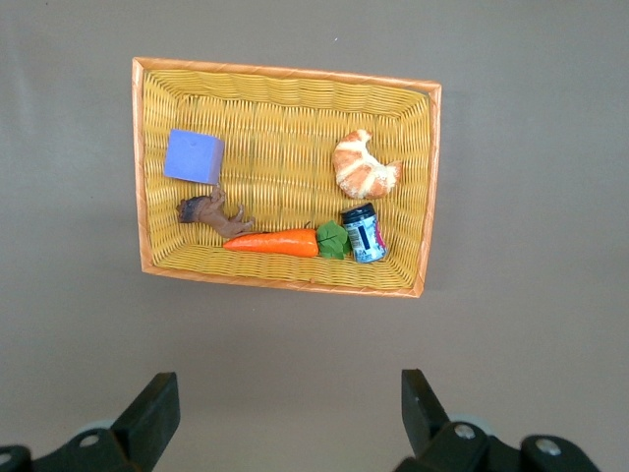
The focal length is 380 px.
> Confirm or deny: the yellow basket is wider than 100 cm. Return a boolean.
False
> How far is the yellow basket from where the picture was taken (cm)? Reply in plain English.
The distance between the lens and the yellow basket is 53.9 cm.
